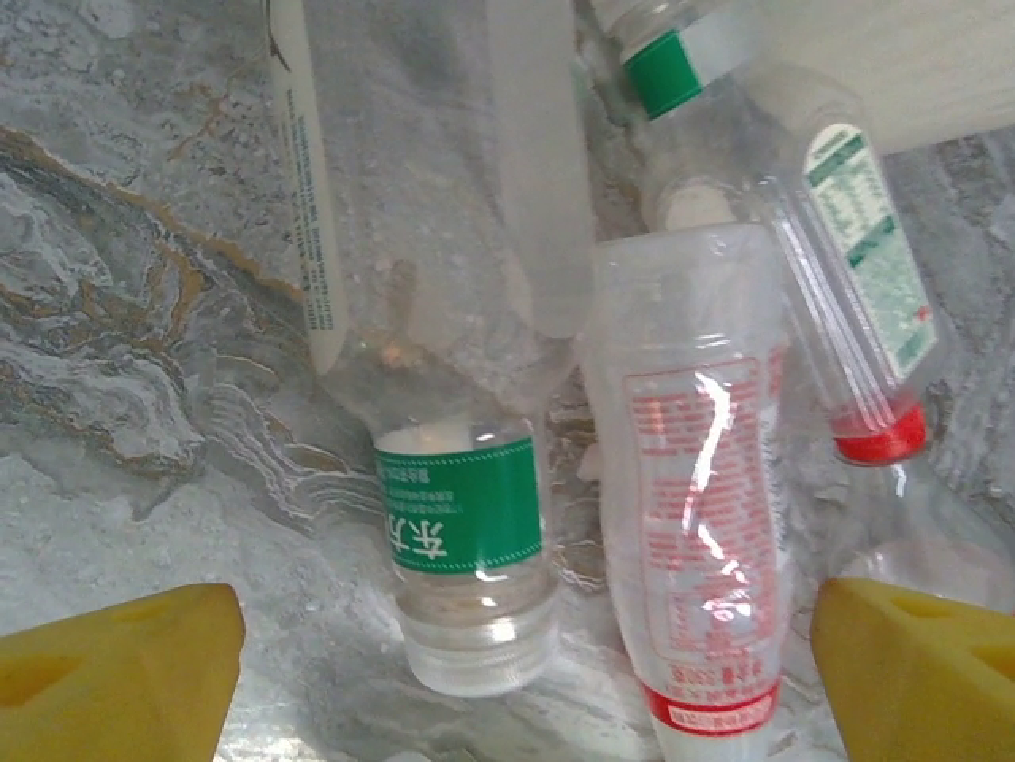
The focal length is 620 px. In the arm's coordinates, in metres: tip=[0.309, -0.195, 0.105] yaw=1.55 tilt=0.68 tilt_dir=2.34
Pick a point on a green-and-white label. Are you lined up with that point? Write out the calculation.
Green-and-white label: pixel (847, 186)
Spot straight below the gripper: (412, 546)
Gap right in the picture: about 0.120 m
Gap up in the picture: about 0.092 m
Picture right, in the arm's axes = (cos(yaw), sin(yaw)) = (cos(1.55), sin(1.55)) = (0.021, 1.000)
Picture up, in the arm's axes = (-sin(yaw), cos(yaw)) = (-1.000, 0.021)
Move = gap right * picture right + gap up * picture up = 0.120 * (0.021, 1.000) + 0.092 * (-1.000, 0.021) = (-0.089, 0.122) m
Target = tip + move = (0.309, -0.195) + (-0.089, 0.122) = (0.220, -0.073) m
Length of the move = sqrt((-0.089)^2 + 0.122^2) = 0.151 m
Lined up (within 0.02 m)? 0.151 >= 0.02, so no
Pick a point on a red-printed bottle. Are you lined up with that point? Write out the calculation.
Red-printed bottle: pixel (682, 361)
Spot straight below the gripper: (412, 546)
Gap right in the picture: about 0.061 m
Gap up in the picture: about 0.040 m
Picture right, in the arm's axes = (cos(yaw), sin(yaw)) = (cos(1.55), sin(1.55)) = (0.021, 1.000)
Picture up, in the arm's axes = (-sin(yaw), cos(yaw)) = (-1.000, 0.021)
Move = gap right * picture right + gap up * picture up = 0.061 * (0.021, 1.000) + 0.040 * (-1.000, 0.021) = (-0.039, 0.062) m
Target = tip + move = (0.309, -0.195) + (-0.039, 0.062) = (0.270, -0.133) m
Length of the move = sqrt((-0.039)^2 + 0.062^2) = 0.073 m
Lined up (within 0.02 m)? 0.073 >= 0.02, so no
